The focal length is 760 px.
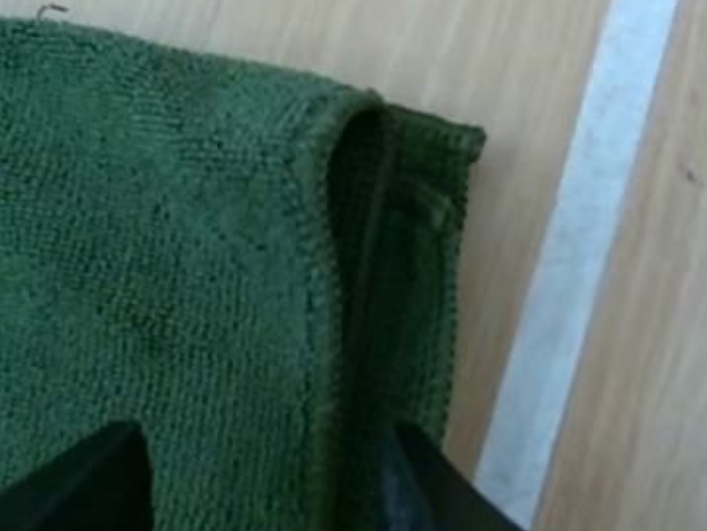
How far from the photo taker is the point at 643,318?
138 millimetres

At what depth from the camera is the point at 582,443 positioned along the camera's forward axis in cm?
13.7

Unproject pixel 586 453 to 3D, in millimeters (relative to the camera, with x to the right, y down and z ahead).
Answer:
(42, 34, 137)

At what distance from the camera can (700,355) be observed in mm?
135

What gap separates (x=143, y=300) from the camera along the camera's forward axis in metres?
0.143

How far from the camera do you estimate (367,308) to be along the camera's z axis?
0.139 m

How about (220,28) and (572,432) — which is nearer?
(572,432)

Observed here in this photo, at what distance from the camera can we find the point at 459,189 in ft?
0.458

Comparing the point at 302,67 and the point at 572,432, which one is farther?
the point at 302,67

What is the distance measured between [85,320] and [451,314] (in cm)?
7.0

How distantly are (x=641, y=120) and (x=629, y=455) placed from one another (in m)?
0.062

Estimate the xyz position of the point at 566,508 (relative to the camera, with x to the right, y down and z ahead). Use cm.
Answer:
(3.8, 4.3, 13.7)

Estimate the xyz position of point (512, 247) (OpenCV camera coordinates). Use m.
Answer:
(0.030, -0.003, 0.144)

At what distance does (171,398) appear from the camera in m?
0.140

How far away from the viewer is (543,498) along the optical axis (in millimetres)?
138

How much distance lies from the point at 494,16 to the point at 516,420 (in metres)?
0.079

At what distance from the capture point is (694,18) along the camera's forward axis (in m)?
0.142

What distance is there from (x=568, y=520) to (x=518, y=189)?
0.201 feet

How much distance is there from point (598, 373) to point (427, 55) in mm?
70

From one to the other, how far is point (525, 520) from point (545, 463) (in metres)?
0.011
